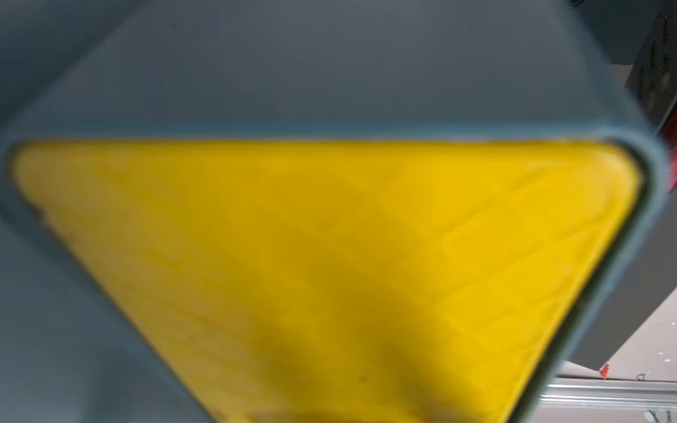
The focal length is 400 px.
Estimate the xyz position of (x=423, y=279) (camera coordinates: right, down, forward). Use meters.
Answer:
(0.011, 0.008, 0.052)

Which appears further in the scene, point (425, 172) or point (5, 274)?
point (5, 274)

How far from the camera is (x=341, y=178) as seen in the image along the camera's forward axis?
0.145ft

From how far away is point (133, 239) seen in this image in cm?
5.4

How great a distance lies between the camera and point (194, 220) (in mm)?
51

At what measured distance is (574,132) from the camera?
39mm

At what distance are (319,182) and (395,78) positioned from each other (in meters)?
0.015

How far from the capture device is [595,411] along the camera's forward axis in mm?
671

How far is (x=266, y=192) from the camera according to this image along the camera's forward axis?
0.046 meters

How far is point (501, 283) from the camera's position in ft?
0.165

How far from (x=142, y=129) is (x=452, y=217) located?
0.034m

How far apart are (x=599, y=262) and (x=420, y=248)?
23mm

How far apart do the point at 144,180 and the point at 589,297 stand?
0.057m

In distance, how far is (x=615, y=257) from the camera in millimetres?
45

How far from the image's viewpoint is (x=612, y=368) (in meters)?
0.658

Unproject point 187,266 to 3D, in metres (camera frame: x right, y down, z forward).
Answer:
(-0.020, 0.007, 0.056)

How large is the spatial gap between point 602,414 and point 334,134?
871 mm

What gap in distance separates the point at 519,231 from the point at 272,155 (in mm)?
29

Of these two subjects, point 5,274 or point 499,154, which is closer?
point 499,154

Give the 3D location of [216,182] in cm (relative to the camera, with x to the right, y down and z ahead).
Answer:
(-1.3, -0.3, 4.7)
